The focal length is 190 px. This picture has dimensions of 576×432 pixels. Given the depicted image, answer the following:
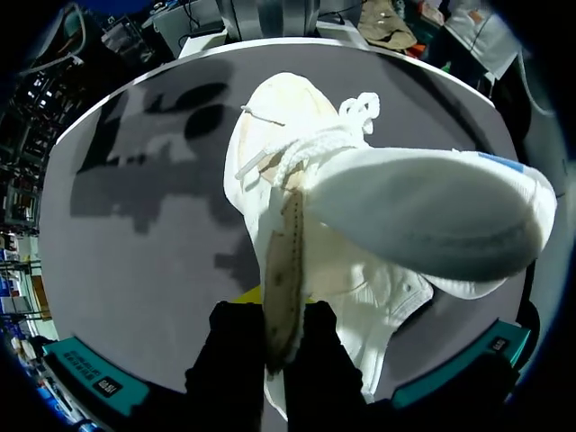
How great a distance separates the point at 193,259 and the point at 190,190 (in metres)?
0.082

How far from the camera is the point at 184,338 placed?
0.188 metres

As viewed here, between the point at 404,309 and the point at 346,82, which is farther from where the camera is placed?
the point at 346,82

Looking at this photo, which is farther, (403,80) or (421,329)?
(403,80)

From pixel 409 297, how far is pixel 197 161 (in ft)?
1.032

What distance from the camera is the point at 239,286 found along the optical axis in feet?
0.642

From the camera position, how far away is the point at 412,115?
217 millimetres

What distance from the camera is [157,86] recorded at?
23.9 centimetres

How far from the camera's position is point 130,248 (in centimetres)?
20.3

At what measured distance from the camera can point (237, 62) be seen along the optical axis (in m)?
0.236

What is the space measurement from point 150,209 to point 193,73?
0.243 m

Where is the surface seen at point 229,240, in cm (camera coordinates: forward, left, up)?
(20.2, 5.7, -2.8)

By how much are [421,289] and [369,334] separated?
88mm

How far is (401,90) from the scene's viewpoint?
0.223m

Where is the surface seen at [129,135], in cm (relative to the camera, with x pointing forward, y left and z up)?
(22.7, 26.3, 13.8)

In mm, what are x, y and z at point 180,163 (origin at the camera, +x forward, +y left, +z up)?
(215, 131, 67)

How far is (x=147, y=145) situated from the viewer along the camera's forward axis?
0.725 ft

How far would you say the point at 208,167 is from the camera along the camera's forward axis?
212mm

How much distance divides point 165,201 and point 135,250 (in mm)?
86

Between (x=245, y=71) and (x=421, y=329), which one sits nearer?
(x=421, y=329)

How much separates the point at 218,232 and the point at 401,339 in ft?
0.922
